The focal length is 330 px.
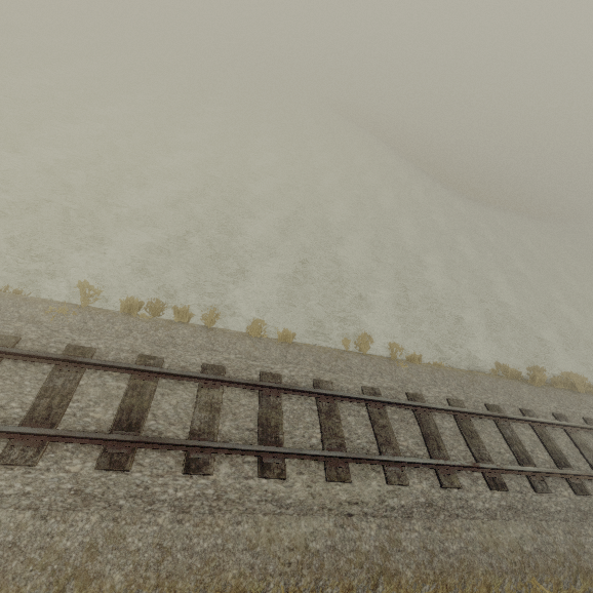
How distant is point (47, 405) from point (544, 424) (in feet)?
43.0

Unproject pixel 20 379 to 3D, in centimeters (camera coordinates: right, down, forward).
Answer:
(-527, 157, 637)

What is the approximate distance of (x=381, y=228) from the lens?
2116cm

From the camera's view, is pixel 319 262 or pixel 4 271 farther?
pixel 319 262

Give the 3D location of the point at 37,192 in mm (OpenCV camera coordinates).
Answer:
(-10060, -4063, 12892)

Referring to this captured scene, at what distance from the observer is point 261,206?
59.0 ft

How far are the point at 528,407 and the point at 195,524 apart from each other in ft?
34.8

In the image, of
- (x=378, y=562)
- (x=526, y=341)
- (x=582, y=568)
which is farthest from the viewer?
(x=526, y=341)

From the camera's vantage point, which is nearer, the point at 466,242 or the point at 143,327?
the point at 143,327

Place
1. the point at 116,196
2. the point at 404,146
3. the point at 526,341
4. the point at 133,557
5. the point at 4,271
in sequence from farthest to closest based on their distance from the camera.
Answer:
the point at 404,146 → the point at 526,341 → the point at 116,196 → the point at 4,271 → the point at 133,557

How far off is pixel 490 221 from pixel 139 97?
33527mm

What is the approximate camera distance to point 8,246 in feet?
33.7

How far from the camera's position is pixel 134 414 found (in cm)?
649

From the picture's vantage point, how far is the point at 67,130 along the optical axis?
17849mm

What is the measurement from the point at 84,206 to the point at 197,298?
6.57 meters

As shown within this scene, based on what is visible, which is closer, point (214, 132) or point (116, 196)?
point (116, 196)

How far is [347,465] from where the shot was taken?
23.3ft

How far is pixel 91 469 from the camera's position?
18.5 feet

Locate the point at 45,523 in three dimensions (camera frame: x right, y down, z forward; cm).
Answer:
(-380, 344, 508)

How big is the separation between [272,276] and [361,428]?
7097mm

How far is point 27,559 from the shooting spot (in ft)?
15.6
